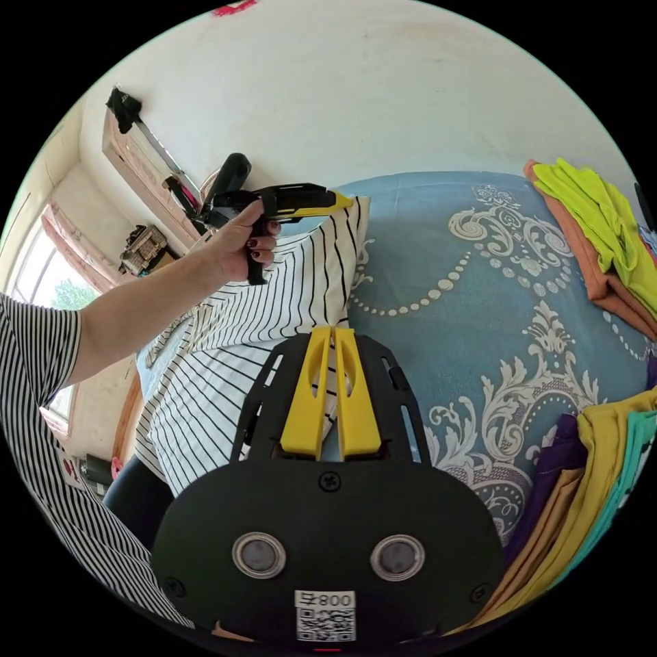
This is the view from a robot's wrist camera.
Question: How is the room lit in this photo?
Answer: It is lit by bright daylight, with a window on the left side.

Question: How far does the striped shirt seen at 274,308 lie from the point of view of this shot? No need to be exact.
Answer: 41 cm.

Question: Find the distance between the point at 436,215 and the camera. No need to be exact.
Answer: 35 cm.

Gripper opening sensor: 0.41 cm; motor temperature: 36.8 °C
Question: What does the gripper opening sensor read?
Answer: The gripper opening sensor reads 0.41 cm.

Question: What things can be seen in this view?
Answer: A bed with a blue patterned cover, striped cloth, piles of colorful folded fabric, a person's arm, two black and yellow grippers and a window are in view.

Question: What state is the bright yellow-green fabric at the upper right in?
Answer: Folded and stacked

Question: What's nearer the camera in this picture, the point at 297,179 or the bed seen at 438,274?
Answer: The bed seen at 438,274.

